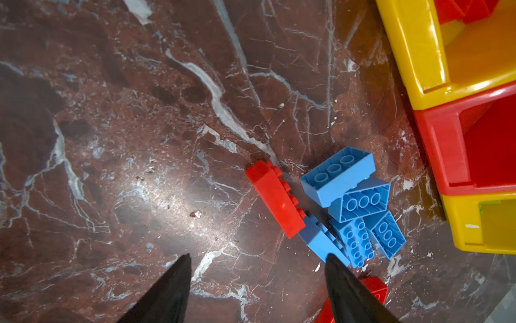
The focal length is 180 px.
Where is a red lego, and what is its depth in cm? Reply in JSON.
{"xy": [275, 200], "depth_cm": 14.9}
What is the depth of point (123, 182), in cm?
14.1
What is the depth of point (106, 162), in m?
0.134
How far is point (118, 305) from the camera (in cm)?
16.4
